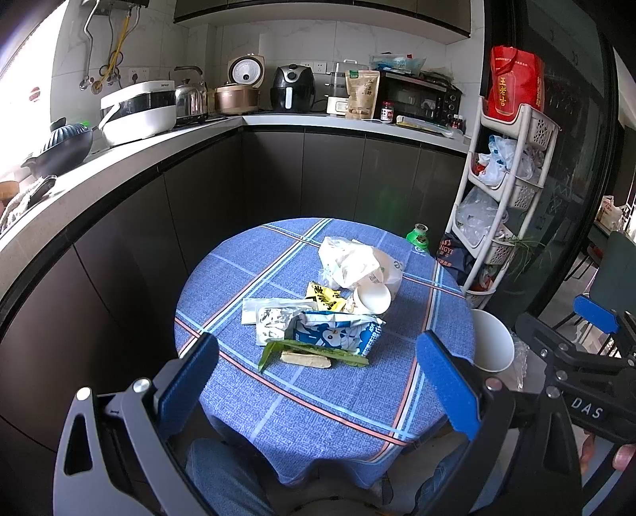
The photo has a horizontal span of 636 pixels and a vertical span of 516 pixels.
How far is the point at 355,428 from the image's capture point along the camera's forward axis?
25.2cm

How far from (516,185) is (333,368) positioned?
3.035ft

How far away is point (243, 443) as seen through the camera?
271 millimetres

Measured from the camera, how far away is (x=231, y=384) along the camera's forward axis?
0.944 ft

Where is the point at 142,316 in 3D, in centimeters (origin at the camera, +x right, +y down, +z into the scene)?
(-44.2, 13.3, 49.0)

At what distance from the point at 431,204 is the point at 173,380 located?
4.761 ft

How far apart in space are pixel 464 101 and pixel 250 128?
4.138 feet

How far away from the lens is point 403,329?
38.6 centimetres

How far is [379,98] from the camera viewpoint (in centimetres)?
108.6

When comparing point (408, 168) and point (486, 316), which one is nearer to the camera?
point (486, 316)

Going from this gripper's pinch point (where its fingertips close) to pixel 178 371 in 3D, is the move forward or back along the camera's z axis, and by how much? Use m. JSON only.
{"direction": "back", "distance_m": 0.055}

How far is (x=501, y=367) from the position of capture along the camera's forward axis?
1.433 feet

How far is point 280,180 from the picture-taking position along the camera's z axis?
4.032 feet

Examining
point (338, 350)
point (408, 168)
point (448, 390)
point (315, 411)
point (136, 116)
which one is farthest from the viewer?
point (408, 168)

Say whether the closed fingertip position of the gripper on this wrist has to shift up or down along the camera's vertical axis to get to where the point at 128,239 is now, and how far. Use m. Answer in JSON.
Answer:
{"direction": "up", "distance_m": 0.090}

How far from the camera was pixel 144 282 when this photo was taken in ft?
1.645

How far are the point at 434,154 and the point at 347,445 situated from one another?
4.353 feet

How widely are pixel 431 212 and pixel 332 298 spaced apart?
118.4cm

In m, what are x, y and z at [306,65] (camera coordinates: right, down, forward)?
(-0.079, -1.337, 1.243)

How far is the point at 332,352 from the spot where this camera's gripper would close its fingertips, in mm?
209

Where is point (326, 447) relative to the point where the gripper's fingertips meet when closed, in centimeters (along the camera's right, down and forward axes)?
(0.9, 18.3, 10.1)

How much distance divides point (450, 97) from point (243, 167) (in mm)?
1290

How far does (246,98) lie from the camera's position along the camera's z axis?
1043 mm

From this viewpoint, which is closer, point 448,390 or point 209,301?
point 448,390

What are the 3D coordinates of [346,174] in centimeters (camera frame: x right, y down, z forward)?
(14.5, -46.6, 120.4)

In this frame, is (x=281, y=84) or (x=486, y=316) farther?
(x=281, y=84)

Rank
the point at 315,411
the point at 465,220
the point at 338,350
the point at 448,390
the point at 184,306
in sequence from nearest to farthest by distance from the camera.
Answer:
the point at 448,390 < the point at 315,411 < the point at 338,350 < the point at 184,306 < the point at 465,220
